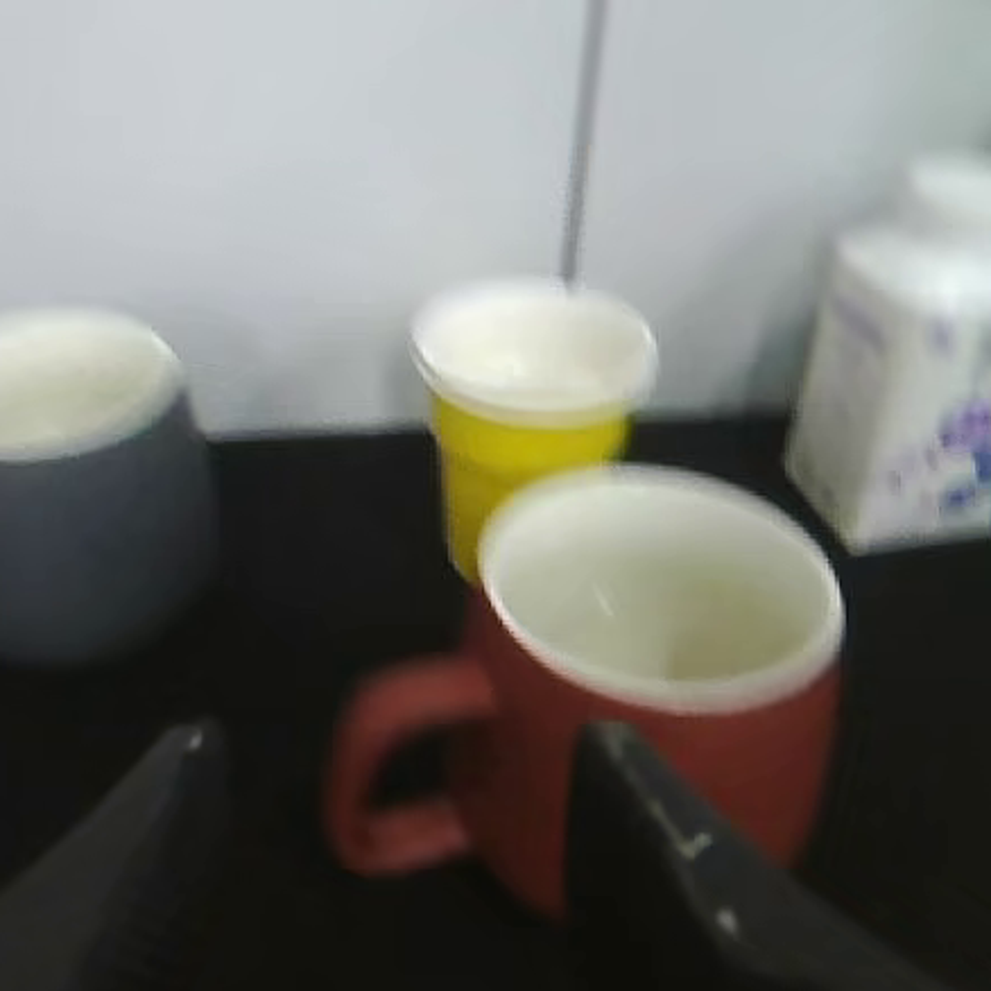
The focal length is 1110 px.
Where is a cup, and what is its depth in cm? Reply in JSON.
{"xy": [657, 600], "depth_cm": 28.7}
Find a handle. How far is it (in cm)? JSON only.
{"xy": [431, 695], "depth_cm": 24.0}
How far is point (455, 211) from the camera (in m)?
0.401
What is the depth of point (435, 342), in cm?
35.1
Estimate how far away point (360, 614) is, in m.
0.356
